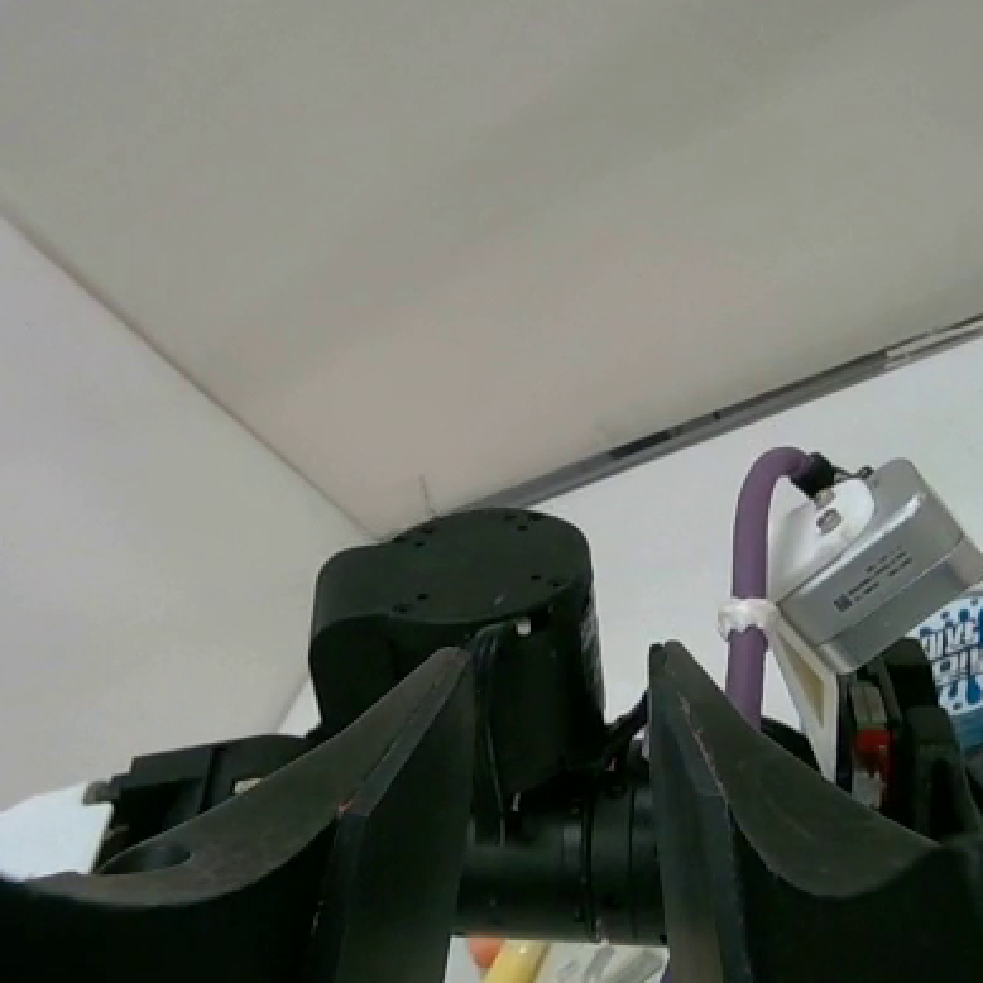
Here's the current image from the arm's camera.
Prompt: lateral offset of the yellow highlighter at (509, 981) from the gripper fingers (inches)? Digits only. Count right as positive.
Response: -1.6

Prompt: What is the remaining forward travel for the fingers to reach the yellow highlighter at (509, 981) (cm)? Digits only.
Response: 7.3

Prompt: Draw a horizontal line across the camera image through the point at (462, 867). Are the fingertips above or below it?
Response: above

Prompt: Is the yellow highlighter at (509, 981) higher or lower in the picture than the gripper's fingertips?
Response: lower

